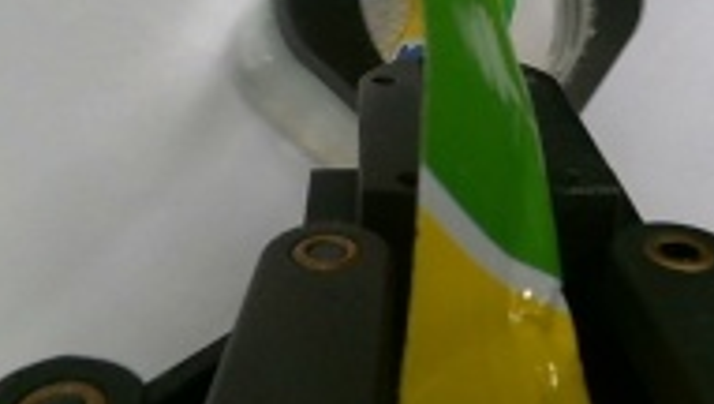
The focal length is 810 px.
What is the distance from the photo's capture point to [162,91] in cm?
23.7

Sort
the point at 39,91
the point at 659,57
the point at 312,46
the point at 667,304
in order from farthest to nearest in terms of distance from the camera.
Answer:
the point at 659,57 > the point at 39,91 > the point at 312,46 > the point at 667,304

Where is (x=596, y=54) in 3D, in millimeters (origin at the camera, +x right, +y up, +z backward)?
(56, 35, -186)

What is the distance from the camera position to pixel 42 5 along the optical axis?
22.6cm

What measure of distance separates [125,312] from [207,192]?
0.133ft

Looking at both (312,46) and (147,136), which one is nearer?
(312,46)

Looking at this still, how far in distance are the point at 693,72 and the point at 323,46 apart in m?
0.184

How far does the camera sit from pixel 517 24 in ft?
0.628

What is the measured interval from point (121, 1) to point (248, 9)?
0.037 metres

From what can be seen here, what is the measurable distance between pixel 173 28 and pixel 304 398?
19.4 cm

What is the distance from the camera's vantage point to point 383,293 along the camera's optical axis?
7.4cm

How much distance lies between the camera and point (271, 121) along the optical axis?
24.6cm

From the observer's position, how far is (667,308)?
7.1 centimetres

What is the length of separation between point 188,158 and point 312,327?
0.177 metres

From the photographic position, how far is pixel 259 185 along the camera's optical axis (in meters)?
0.246

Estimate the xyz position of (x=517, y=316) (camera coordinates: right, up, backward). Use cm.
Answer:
(1.5, -1.0, -7.5)

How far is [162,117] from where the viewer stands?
0.777 ft

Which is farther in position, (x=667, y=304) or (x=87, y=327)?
(x=87, y=327)

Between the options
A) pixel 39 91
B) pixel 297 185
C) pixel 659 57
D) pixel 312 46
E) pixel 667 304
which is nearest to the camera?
pixel 667 304

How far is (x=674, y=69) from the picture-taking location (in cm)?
29.3

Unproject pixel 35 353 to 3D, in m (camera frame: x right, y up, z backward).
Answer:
(-0.087, -0.041, -0.227)

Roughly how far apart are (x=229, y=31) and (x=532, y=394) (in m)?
0.190
